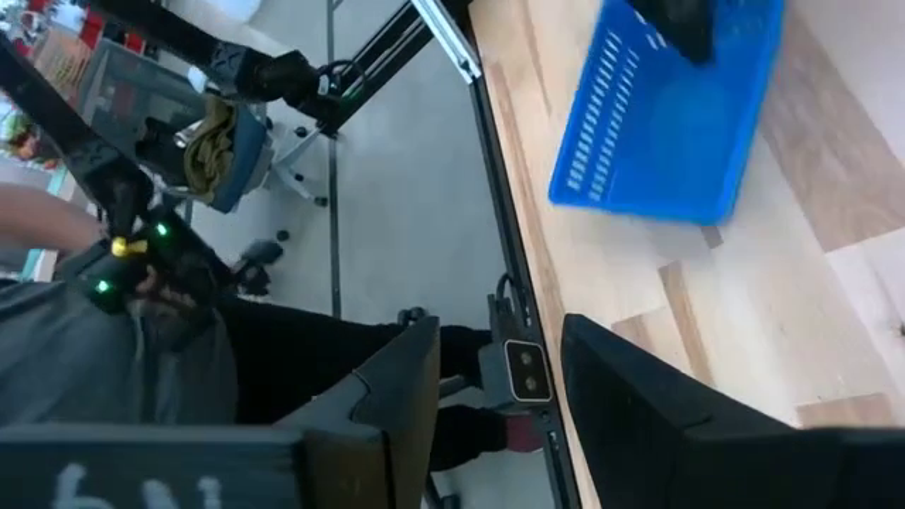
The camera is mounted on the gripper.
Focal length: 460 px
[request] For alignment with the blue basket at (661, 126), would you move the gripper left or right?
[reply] Horizontally, the blue basket is offset from the gripper to the right.
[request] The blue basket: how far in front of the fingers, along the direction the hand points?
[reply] The remaining forward travel before the fingers are even with the blue basket is 10.0 inches.
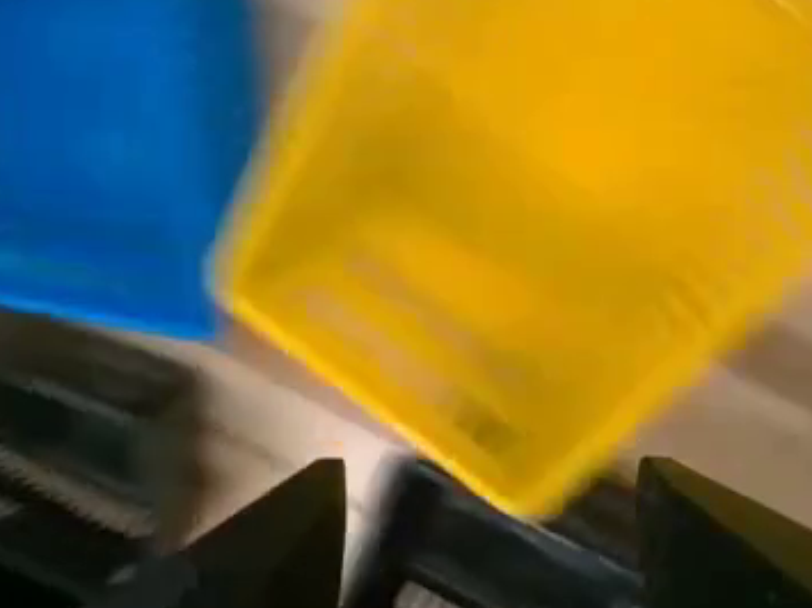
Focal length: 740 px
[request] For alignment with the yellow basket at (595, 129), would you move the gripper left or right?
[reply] Horizontally, the yellow basket at (595, 129) is offset from the gripper to the right.
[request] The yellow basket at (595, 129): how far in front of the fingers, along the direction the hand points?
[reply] The remaining forward travel before the fingers are even with the yellow basket at (595, 129) is 4.7 inches.
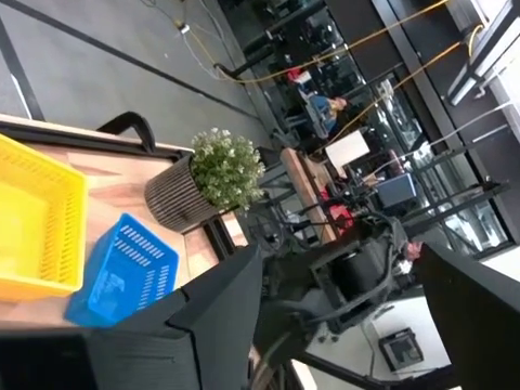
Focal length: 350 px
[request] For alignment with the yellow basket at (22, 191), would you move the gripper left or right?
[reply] Horizontally, the yellow basket is offset from the gripper to the left.
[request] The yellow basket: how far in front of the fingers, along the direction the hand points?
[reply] The remaining forward travel before the fingers are even with the yellow basket is 11.1 inches.
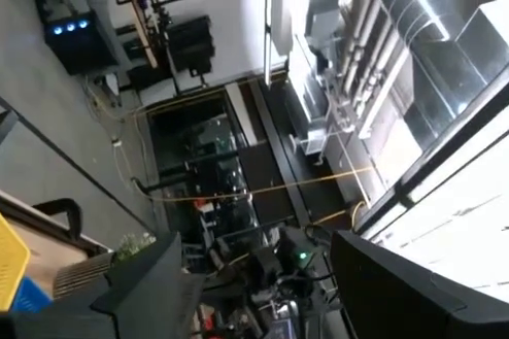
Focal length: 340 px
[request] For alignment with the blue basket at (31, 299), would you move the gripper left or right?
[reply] Horizontally, the blue basket is offset from the gripper to the left.
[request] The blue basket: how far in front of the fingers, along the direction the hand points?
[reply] The remaining forward travel before the fingers are even with the blue basket is 9.1 inches.
